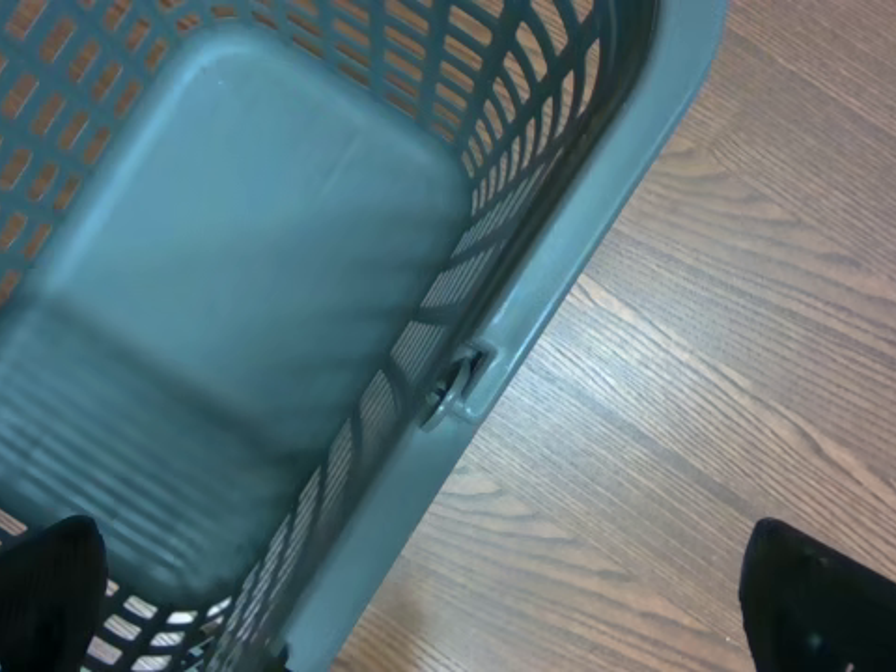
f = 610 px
Prompt: Sideways adjustment for the grey basket at 303,185?
Response: 7.8 cm to the left to line up with the grey basket at 303,185.

Prompt: What's the z-distance of the grey basket at 303,185 from the camera?
Response: Depth: 41.7 cm.

